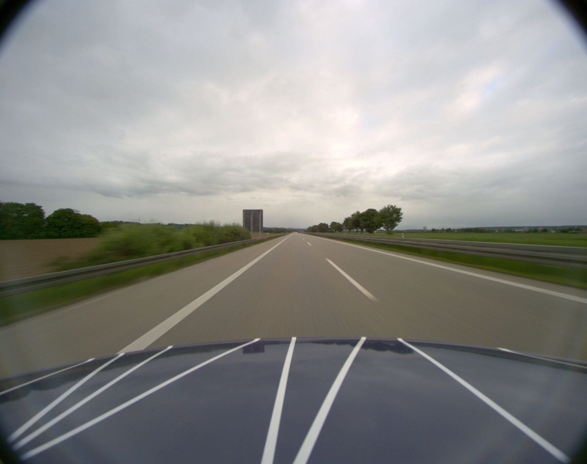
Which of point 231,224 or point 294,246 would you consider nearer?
point 294,246

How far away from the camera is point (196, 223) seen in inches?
906

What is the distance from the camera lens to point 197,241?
69.4 ft

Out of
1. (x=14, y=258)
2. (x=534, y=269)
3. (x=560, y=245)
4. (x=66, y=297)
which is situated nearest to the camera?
(x=66, y=297)

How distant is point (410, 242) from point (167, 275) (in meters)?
15.1

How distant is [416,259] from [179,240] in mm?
15732

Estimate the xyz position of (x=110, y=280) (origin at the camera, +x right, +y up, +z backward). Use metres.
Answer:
(-5.74, -1.43, -6.42)

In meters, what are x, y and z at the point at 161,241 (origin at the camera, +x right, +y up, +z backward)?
(-9.04, -0.49, -13.97)

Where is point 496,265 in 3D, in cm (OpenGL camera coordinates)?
(743, -113, -757)

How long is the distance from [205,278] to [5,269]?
28293 mm

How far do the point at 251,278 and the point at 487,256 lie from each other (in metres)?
8.77

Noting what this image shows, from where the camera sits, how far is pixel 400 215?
206 ft

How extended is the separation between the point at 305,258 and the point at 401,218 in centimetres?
6027

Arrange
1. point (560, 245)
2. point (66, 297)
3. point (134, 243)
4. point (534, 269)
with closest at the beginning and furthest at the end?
point (66, 297)
point (534, 269)
point (134, 243)
point (560, 245)

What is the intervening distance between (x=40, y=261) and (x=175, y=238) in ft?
83.1

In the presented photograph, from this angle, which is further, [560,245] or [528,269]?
[560,245]

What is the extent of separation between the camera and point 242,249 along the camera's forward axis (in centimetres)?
2056

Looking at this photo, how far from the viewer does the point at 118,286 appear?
21.0 ft

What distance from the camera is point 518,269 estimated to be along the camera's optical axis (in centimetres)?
679

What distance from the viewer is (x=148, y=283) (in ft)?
23.7

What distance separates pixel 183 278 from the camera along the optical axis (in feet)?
25.9

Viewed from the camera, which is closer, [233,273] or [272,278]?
[272,278]

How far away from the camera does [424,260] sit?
1034 cm
